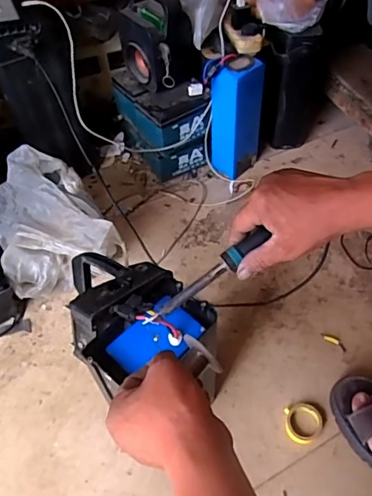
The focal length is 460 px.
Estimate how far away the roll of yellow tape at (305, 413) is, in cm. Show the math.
Endpoints: (304, 401), (304, 445)
True span ~ 7.0 cm
Span in pixels = 445 - 401 = 44 px
Distance from the camera = focal length * true span / span in pixels = 460 * 7.0 / 44 = 73.2 cm
